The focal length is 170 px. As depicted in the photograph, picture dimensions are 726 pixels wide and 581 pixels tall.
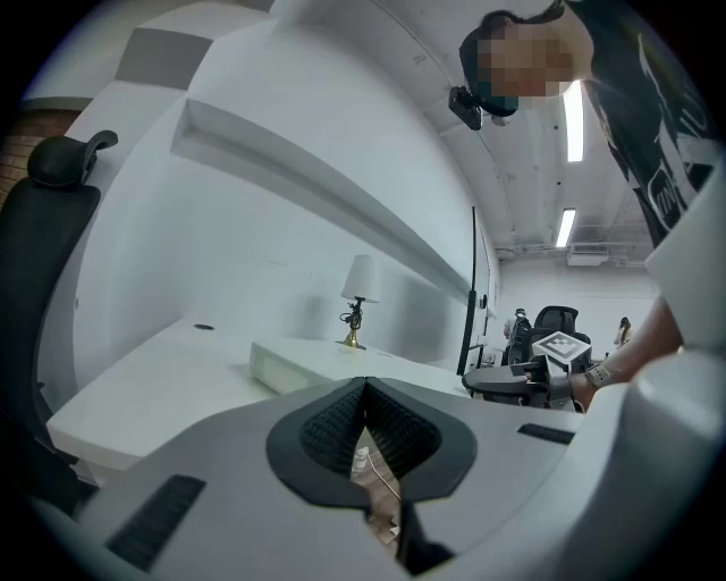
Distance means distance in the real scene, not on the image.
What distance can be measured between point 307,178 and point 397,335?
3.738ft

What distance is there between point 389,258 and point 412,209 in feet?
1.248

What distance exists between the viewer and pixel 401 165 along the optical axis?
103.8cm

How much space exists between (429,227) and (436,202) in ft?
1.166

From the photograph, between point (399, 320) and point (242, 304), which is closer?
point (242, 304)

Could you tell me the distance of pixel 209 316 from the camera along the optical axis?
19.66 inches

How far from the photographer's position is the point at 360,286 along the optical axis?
2.148ft

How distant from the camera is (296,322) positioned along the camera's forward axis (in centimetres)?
73.5

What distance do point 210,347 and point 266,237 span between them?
1.560ft

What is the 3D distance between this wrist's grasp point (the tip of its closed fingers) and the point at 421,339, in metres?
1.498

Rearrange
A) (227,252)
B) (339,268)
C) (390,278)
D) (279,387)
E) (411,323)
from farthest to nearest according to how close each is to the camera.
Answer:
(411,323)
(390,278)
(339,268)
(227,252)
(279,387)

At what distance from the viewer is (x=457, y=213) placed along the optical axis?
1.786 metres

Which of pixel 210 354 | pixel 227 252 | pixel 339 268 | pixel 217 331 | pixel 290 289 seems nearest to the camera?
pixel 210 354

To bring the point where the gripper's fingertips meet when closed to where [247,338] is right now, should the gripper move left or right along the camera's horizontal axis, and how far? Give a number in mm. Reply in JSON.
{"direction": "left", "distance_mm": 424}

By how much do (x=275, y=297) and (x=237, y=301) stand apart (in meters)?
0.151

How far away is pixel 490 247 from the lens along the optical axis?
339.5 cm

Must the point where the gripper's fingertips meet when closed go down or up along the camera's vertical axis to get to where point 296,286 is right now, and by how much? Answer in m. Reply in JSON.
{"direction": "up", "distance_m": 0.068}

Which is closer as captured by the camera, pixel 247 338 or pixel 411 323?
pixel 247 338

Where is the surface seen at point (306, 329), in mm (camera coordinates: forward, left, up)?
(767, 272, -187)

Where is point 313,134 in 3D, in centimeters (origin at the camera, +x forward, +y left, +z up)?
(59.5, 23.0, 69.8)

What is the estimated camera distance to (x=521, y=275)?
12.743 ft

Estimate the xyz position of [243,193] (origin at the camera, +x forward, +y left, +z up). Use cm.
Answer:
(56.1, 49.8, 39.5)

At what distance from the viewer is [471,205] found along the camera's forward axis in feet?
7.461

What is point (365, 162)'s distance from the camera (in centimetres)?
80.9

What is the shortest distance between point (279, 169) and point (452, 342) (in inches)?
93.41

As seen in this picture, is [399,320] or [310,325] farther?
[399,320]

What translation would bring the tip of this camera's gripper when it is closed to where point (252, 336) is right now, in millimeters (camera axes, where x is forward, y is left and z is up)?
(468, 440, -126)
